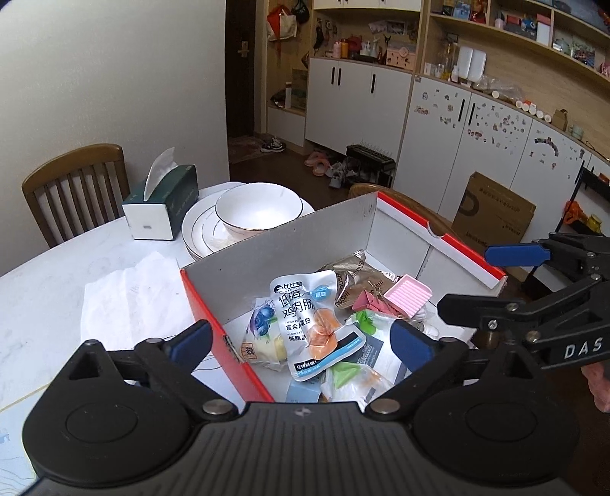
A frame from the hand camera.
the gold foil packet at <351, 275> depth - 33.4 cm
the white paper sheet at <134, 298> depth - 34.1 cm
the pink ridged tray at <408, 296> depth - 31.3 cm
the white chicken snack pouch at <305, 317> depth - 26.4 cm
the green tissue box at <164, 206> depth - 39.7 cm
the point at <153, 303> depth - 33.9 cm
